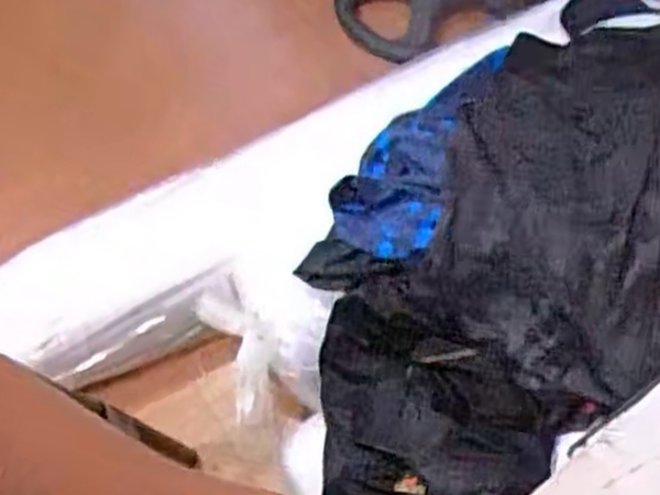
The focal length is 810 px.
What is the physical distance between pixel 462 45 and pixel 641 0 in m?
0.35

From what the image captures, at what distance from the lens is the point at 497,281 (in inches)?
45.16

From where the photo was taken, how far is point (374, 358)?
45.29 inches

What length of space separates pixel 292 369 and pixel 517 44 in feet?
2.15

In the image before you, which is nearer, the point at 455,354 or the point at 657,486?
the point at 657,486

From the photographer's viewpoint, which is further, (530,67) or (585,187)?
(530,67)

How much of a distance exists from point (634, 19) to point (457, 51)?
0.37 m

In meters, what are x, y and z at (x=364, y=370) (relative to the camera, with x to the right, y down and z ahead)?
(0.049, 0.172, 1.145)

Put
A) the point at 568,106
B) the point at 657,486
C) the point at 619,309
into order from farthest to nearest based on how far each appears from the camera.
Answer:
the point at 568,106
the point at 619,309
the point at 657,486

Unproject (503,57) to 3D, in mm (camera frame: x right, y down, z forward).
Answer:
(296, -326, 1370)

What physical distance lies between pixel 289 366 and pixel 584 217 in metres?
0.48

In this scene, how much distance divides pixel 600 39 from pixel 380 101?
0.40 meters

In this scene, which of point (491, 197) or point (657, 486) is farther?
point (491, 197)

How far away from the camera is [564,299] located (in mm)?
1103

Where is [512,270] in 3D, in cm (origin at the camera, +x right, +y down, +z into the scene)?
(26.0, 3.3, 114.2)

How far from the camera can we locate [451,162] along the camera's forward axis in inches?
48.08

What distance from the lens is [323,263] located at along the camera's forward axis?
120.2 centimetres

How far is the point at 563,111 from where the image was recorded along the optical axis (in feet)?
3.97

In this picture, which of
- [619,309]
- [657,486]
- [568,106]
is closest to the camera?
[657,486]

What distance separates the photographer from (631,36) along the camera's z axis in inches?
49.66

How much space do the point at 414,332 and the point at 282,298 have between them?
20.7cm

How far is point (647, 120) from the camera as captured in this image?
113.7cm

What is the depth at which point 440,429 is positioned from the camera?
3.564 ft
